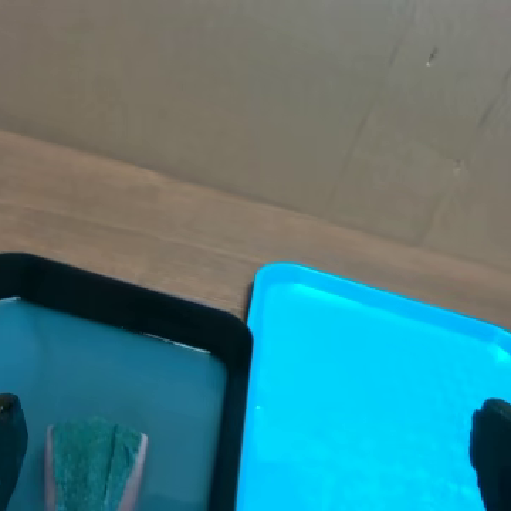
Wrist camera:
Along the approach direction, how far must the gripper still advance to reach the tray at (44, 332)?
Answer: 7.2 in.
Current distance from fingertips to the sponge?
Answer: 6.5 in.
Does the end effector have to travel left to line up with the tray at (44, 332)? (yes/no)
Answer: Yes.
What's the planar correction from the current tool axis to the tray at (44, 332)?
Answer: Left 5.4 in and down 4.3 in.
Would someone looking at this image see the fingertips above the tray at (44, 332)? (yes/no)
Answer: No.
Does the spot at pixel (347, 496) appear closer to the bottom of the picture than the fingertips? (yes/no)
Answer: Yes.
